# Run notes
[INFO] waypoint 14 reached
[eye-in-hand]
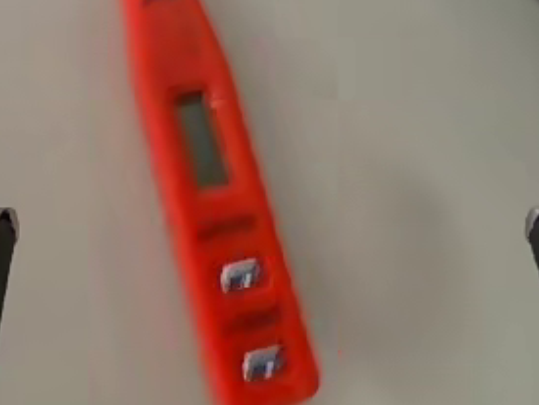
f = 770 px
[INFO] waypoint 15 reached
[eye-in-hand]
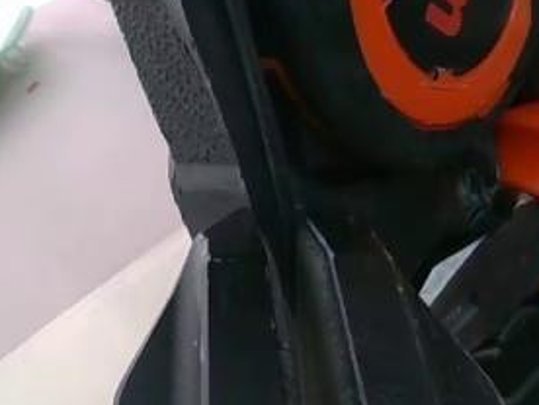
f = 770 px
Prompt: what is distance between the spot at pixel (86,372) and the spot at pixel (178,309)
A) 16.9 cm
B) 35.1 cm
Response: A

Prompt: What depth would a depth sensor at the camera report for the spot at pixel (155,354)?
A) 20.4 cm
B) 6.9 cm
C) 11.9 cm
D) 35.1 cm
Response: B

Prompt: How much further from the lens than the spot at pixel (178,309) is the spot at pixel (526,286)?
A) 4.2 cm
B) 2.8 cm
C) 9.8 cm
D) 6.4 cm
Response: D

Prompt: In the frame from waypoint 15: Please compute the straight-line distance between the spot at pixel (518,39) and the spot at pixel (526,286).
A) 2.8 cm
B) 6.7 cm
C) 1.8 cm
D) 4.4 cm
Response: D

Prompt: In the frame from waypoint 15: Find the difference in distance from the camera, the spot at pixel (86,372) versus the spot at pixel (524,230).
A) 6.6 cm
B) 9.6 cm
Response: B

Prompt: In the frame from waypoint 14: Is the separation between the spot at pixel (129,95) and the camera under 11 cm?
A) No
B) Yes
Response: A

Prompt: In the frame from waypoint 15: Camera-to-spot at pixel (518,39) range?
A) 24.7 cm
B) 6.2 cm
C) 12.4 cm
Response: C

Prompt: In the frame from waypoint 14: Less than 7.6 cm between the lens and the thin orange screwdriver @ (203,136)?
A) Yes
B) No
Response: B

